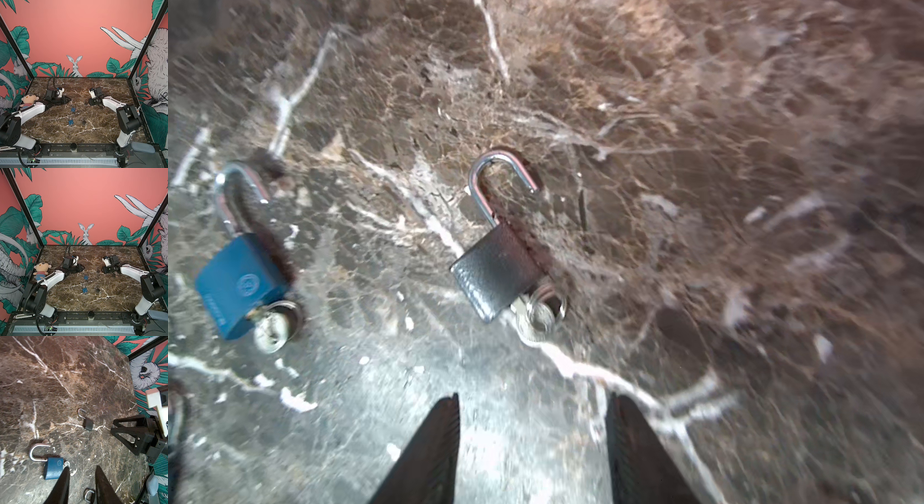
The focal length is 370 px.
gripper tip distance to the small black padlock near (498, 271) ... 63 millimeters
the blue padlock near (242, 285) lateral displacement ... 139 millimeters to the left
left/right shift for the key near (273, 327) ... 125 millimeters to the left
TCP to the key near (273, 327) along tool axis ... 76 millimeters
